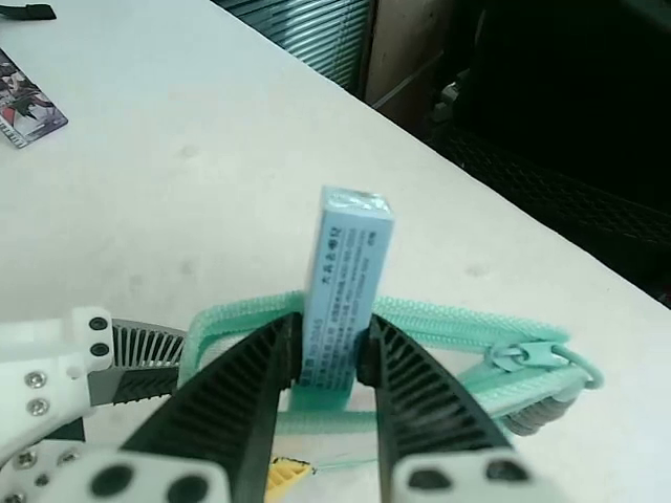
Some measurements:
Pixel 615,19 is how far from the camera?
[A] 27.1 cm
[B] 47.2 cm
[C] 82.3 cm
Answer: [B] 47.2 cm
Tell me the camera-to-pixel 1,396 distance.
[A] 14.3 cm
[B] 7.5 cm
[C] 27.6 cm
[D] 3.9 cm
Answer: [A] 14.3 cm
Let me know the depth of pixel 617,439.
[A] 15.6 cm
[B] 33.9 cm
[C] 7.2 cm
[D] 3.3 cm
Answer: [B] 33.9 cm
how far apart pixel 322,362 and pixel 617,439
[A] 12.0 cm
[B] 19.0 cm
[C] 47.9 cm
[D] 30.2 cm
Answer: [D] 30.2 cm
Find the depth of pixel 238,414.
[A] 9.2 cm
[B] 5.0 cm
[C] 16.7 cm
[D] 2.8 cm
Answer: [A] 9.2 cm
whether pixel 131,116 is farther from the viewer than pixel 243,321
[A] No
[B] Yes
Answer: [B] Yes
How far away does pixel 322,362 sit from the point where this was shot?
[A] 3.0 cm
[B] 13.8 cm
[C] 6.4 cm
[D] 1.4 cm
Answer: [B] 13.8 cm
